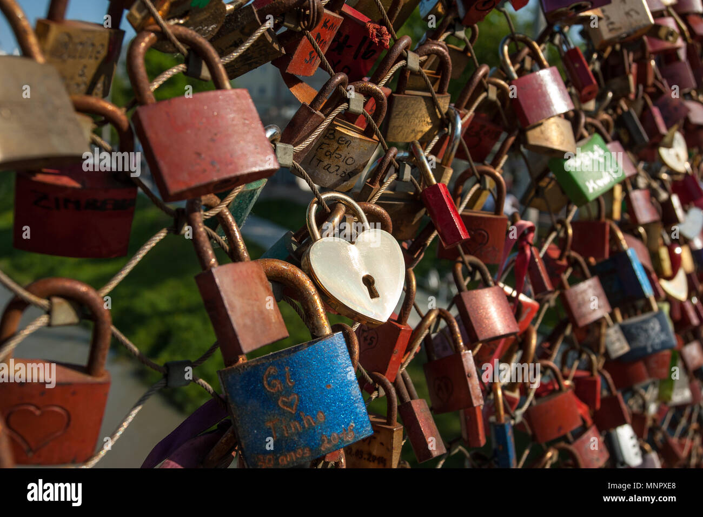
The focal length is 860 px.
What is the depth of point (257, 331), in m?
0.308
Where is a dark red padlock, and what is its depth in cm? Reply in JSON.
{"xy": [197, 128], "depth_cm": 29.7}
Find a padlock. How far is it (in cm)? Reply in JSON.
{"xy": [296, 390], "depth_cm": 31.7}
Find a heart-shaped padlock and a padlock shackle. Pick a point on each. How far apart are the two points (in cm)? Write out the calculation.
Heart-shaped padlock: pixel (355, 268), depth ≈ 36.1 cm
Padlock shackle: pixel (183, 39), depth ≈ 30.9 cm
Difference in the image plane ≈ 10.3 cm
Depth difference = 36.1 - 30.9 = 5.2 cm
Distance = √(difference in the image plane² + depth difference²) = √(10.3² + 5.2²) = 11.5 cm
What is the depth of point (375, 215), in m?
0.391
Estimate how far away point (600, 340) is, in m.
0.599
